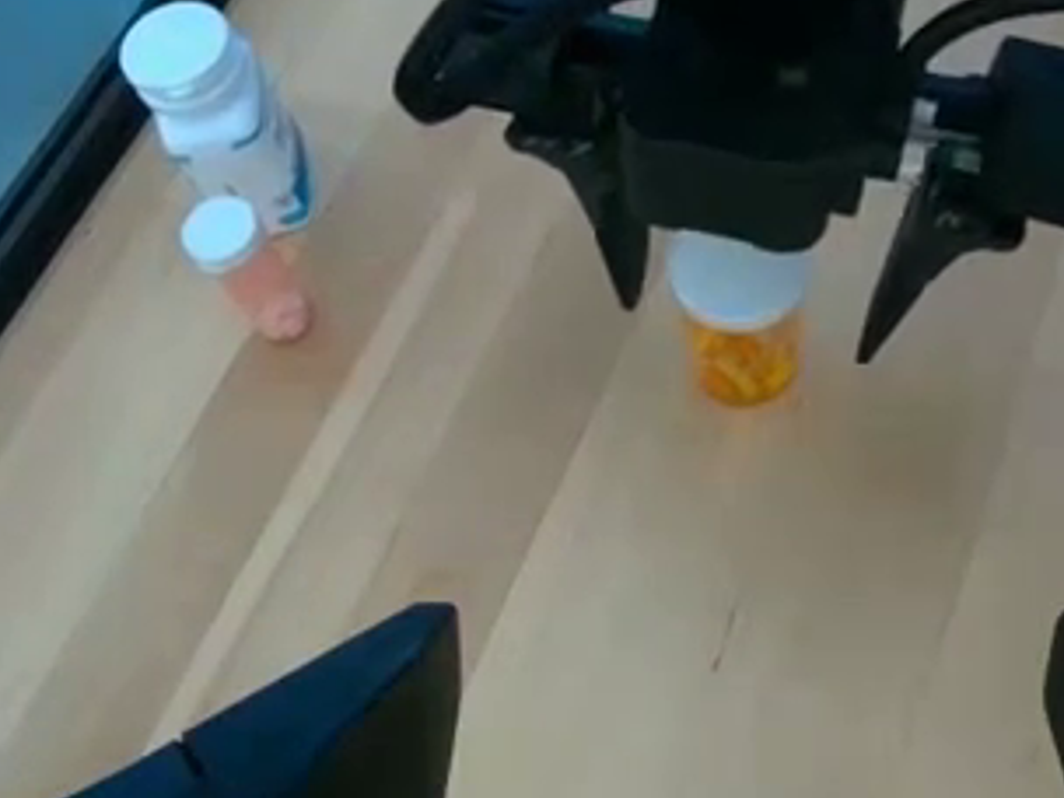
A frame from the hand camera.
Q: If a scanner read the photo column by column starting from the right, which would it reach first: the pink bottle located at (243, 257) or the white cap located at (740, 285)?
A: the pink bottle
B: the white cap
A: B
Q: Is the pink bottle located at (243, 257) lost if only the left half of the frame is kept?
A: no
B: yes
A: A
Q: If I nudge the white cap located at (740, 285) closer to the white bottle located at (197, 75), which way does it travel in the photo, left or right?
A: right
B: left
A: B
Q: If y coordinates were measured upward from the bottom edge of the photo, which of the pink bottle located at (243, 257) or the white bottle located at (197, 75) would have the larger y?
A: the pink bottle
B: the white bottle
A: B
